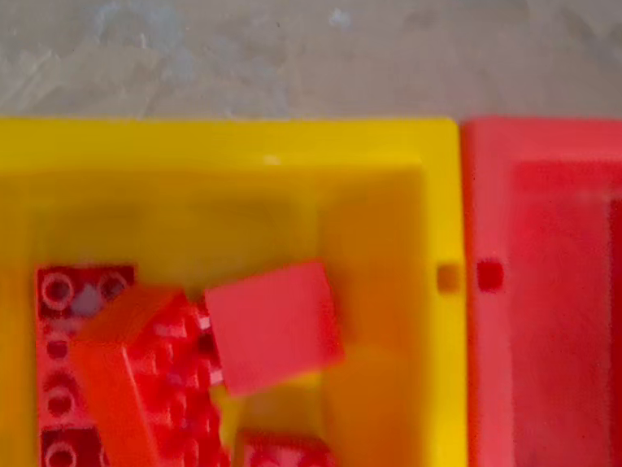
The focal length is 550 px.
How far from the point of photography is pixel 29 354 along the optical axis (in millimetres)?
148

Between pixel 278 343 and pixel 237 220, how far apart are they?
0.048 m

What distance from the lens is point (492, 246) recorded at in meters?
0.132

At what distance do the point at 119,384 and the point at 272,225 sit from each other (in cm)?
7.9

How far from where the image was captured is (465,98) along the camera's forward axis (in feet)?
0.712

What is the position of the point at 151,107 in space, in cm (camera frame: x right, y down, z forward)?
(-5.6, -4.0, 18.5)

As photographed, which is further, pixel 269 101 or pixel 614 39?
pixel 614 39

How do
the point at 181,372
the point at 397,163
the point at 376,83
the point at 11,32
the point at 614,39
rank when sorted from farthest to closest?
1. the point at 614,39
2. the point at 376,83
3. the point at 11,32
4. the point at 181,372
5. the point at 397,163

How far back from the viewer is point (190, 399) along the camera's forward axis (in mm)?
152

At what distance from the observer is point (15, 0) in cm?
17.6

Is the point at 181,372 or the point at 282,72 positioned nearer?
the point at 181,372

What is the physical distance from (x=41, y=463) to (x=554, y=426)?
0.622 ft

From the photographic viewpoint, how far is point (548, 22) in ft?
0.748

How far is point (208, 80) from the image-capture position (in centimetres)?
19.0

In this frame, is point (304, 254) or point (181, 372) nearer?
point (181, 372)

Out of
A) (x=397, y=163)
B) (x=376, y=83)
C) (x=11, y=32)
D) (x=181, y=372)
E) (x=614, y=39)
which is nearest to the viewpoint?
(x=397, y=163)

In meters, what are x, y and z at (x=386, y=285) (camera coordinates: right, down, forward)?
(0.018, 0.013, 0.146)

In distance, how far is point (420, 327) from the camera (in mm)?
132

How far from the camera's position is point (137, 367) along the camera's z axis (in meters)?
0.138

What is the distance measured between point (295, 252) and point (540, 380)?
0.108m

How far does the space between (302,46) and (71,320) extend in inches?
4.64

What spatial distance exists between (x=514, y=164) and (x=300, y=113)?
3.36 inches

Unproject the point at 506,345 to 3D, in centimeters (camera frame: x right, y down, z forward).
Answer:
(4.4, 2.5, 13.3)
